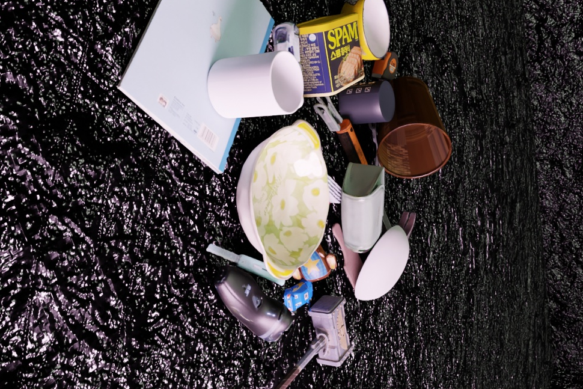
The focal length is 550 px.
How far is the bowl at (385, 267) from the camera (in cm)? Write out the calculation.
Edges: (401, 228), (358, 299)
Actual size ≈ 14.9 cm
Size in pixels = √((401 − 358)² + (299 − 228)²) = 83 px
Distance from the camera = focal length × actual size / size in pixels = 550 × 14.9 / 83 = 98.7 cm
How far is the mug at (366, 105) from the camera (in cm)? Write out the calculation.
Edges: (338, 102), (395, 102)
Actual size ≈ 10.2 cm
Size in pixels = 395 − 338 = 57 px
Distance from the camera = focal length × actual size / size in pixels = 550 × 10.2 / 57 = 98.4 cm
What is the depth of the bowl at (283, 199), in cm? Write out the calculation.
Edges: (276, 130), (290, 277)
Actual size ≈ 20.0 cm
Size in pixels = √((290 − 276)² + (277 − 130)²) = 148 px
Distance from the camera = focal length × actual size / size in pixels = 550 × 20.0 / 148 = 74.3 cm
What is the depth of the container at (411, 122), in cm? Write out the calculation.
Edges: (412, 76), (412, 178)
Actual size ≈ 19.4 cm
Size in pixels = 178 − 76 = 102 px
Distance from the camera = focal length × actual size / size in pixels = 550 × 19.4 / 102 = 104.6 cm
